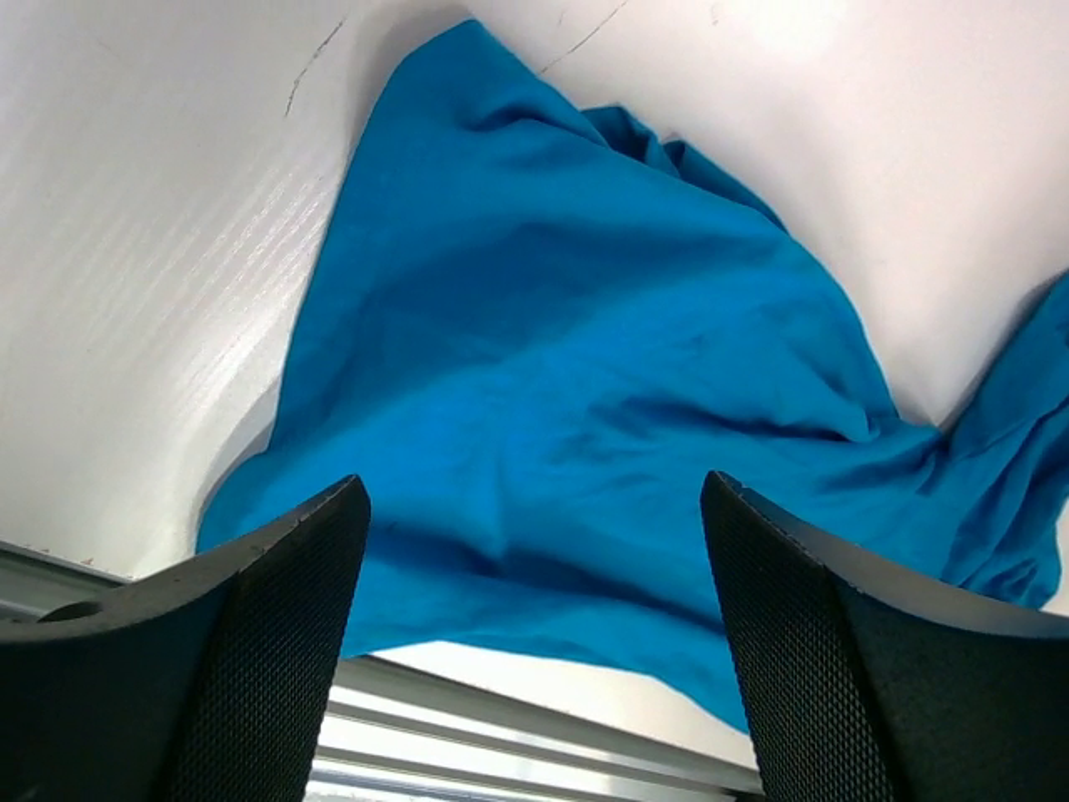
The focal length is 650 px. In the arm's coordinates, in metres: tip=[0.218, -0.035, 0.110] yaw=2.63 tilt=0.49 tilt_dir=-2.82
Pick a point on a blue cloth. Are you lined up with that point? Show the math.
Blue cloth: at (558, 321)
Spot straight below the gripper: (442, 331)
Error right in the image: about 0.040 m
Error up in the image: about 0.000 m
Image right, in the arm's axes = (cos(yaw), sin(yaw)) = (cos(2.63), sin(2.63)) = (-0.872, 0.490)
Image up, in the arm's axes = (-sin(yaw), cos(yaw)) = (-0.490, -0.872)
Move = error right * image right + error up * image up = 0.040 * (-0.872, 0.490) + 0.000 * (-0.490, -0.872) = (-0.035, 0.020) m
Target = tip + move = (0.218, -0.035) + (-0.035, 0.020) = (0.183, -0.015) m
Length of the move = sqrt((-0.035)^2 + 0.020^2) = 0.040 m
Lined up (within 0.02 m)? 0.040 >= 0.02, so no
